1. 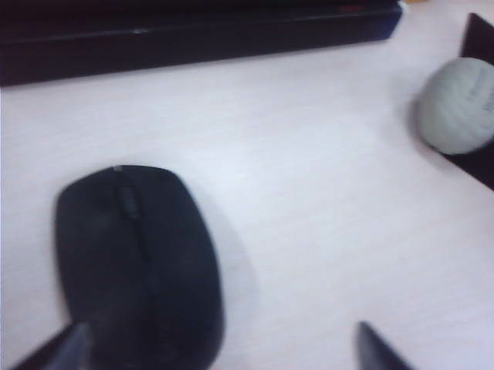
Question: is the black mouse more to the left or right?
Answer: left

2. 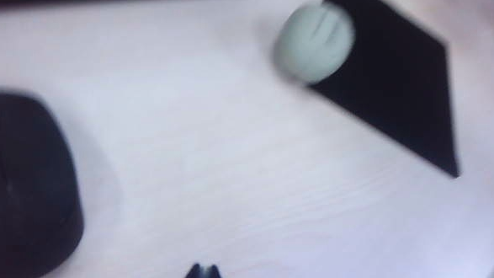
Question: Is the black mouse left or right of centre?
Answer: left

